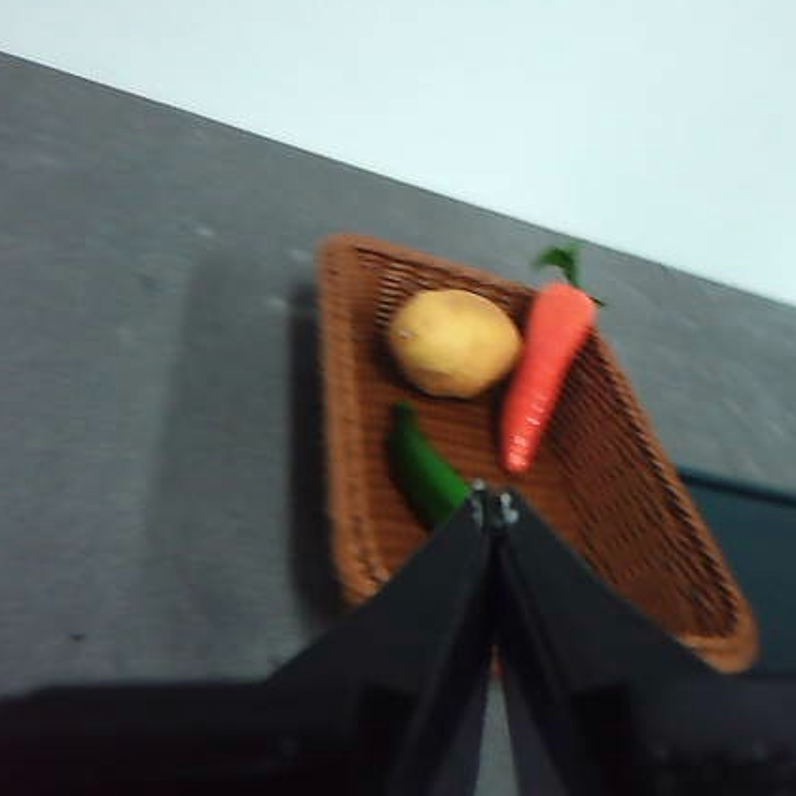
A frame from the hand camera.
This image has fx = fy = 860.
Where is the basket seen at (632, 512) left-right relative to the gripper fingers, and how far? right 73 millimetres
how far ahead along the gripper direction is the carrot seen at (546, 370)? 377 millimetres
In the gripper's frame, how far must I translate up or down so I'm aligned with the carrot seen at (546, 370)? down 127 millimetres
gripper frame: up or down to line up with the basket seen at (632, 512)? down
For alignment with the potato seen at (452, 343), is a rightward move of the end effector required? nope
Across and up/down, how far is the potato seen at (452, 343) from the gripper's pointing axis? left 25 millimetres, down 101 millimetres
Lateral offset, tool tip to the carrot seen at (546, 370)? right 31 millimetres
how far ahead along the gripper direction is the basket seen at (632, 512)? 293 millimetres
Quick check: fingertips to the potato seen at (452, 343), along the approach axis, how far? 352 millimetres
